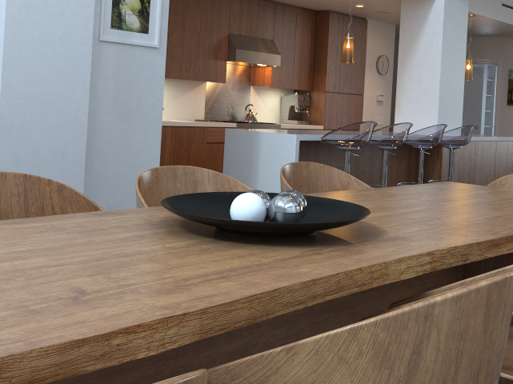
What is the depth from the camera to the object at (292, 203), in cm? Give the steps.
Edge pixels: (290, 189), (290, 221)
Physical span across the line of sight ≈ 9.4 cm
Apparent span = 221 - 189 = 32 px
Focal length ≈ 710 px
Depth = focal length * physical span / apparent span = 710 * 9.4 / 32 = 208.6 cm
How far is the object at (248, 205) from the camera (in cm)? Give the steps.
Edge pixels: (229, 208), (266, 208)
Physical span across the line of sight ≈ 10.0 cm
Apparent span = 266 - 229 = 37 px
Depth = focal length * physical span / apparent span = 710 * 10.0 / 37 = 191.9 cm
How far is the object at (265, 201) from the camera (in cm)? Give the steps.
Edge pixels: (252, 189), (270, 219)
Physical span across the line of sight ≈ 10.1 cm
Apparent span = sqrt((270 - 252)^2 + (219 - 189)^2) = 35 px
Depth = focal length * physical span / apparent span = 710 * 10.1 / 35 = 204.9 cm
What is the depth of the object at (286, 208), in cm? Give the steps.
Edge pixels: (268, 206), (306, 205)
Physical span across the line of sight ≈ 10.5 cm
Apparent span = sqrt((306 - 268)^2 + (206 - 205)^2) = 38 px
Depth = focal length * physical span / apparent span = 710 * 10.5 / 38 = 196.2 cm
